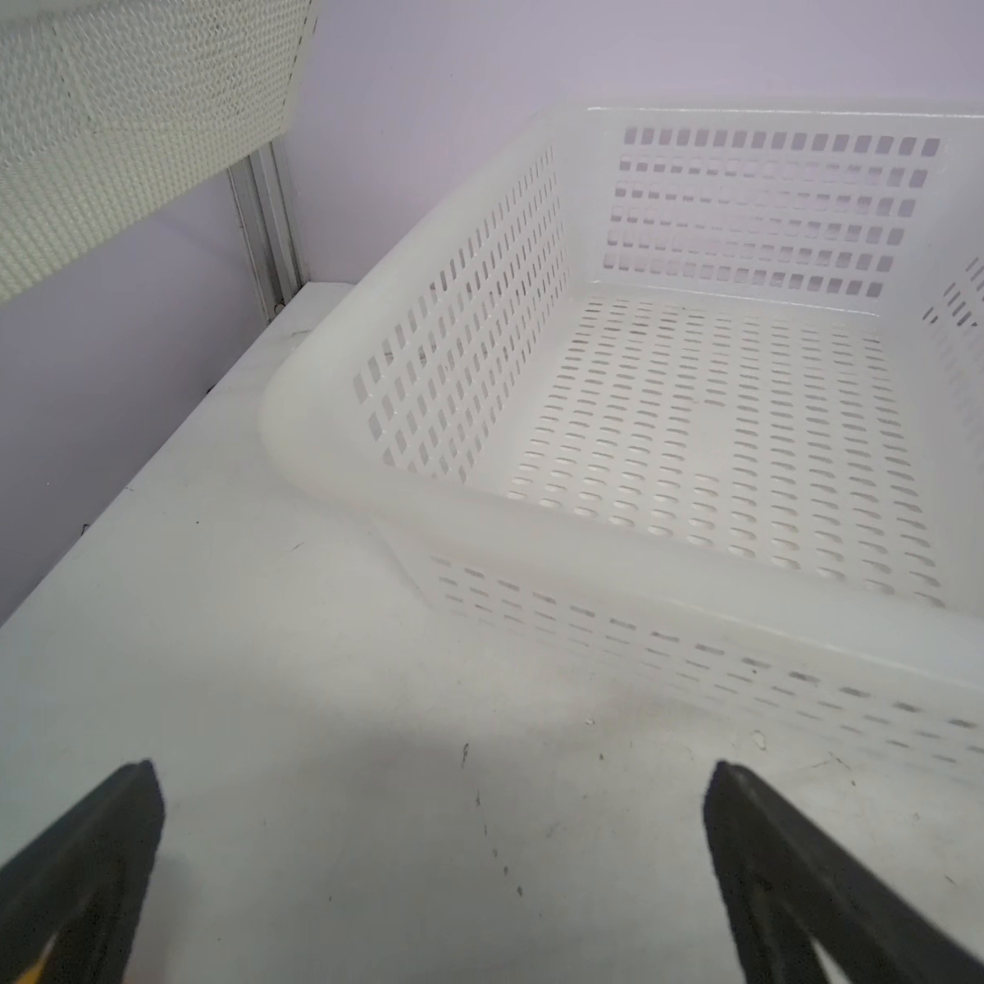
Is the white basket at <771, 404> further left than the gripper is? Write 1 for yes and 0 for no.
0
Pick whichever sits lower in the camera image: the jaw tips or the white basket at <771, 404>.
the jaw tips
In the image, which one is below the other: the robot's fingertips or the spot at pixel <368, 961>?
the spot at pixel <368, 961>
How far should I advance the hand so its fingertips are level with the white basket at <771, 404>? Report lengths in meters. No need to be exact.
0.21 meters
